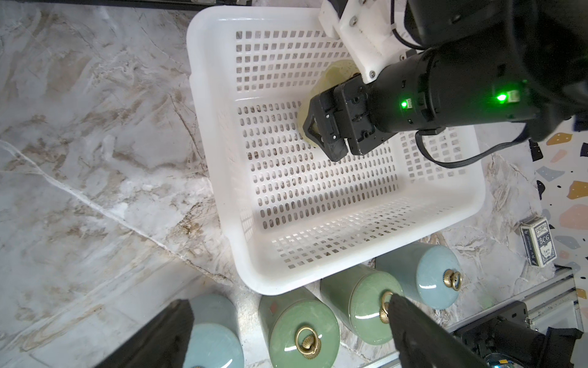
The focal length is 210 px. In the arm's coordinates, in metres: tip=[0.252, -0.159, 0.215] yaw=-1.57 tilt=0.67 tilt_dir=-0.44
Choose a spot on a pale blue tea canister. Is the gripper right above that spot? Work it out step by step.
Pale blue tea canister: at (425, 267)
Going straight down, the gripper lands at: (255, 261)
Gap right in the picture ≈ 0.223 m
Gap up in the picture ≈ -0.021 m
Picture right, in the arm's axes = (cos(yaw), sin(yaw)) = (cos(-1.57), sin(-1.57)) = (0.001, -1.000)
Picture up, in the arm's axes = (-sin(yaw), cos(yaw)) = (1.000, 0.001)
Move = gap right * picture right + gap up * picture up = 0.223 * (0.001, -1.000) + (-0.021) * (1.000, 0.001) = (-0.021, -0.223) m
New position = tip + move = (0.252, -0.159) + (-0.021, -0.223) = (0.231, -0.382) m
Distance to move = sqrt((-0.021)^2 + (-0.223)^2) = 0.224 m
Lined up (within 0.02 m)? 0.224 >= 0.02, so no
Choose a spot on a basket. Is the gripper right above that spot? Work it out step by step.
Basket: at (311, 215)
Going straight down, the gripper lands at: (255, 261)
Gap right in the picture ≈ 0.099 m
Gap up in the picture ≈ 0.043 m
Picture right, in the arm's axes = (cos(yaw), sin(yaw)) = (cos(-1.57), sin(-1.57)) = (0.001, -1.000)
Picture up, in the arm's axes = (-sin(yaw), cos(yaw)) = (1.000, 0.001)
Move = gap right * picture right + gap up * picture up = 0.099 * (0.001, -1.000) + 0.043 * (1.000, 0.001) = (0.043, -0.099) m
New position = tip + move = (0.252, -0.159) + (0.043, -0.099) = (0.295, -0.258) m
Distance to move = sqrt(0.043^2 + (-0.099)^2) = 0.108 m
Lined up (within 0.02 m)? 0.108 >= 0.02, so no
